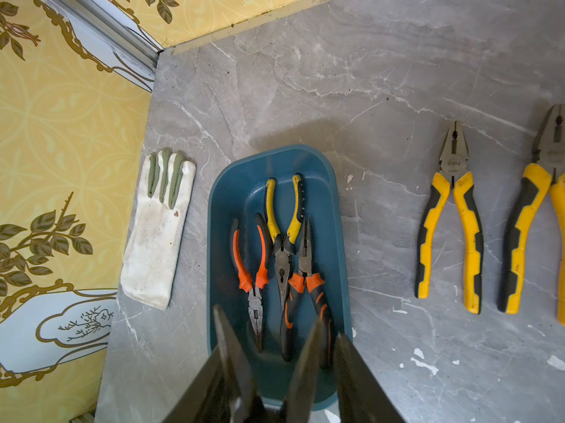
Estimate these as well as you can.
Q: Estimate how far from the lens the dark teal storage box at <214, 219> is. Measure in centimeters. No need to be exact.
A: about 30 cm
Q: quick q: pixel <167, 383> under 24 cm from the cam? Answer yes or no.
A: no
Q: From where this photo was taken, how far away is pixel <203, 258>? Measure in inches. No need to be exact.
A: about 15 in
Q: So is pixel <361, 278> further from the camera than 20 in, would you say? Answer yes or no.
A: no
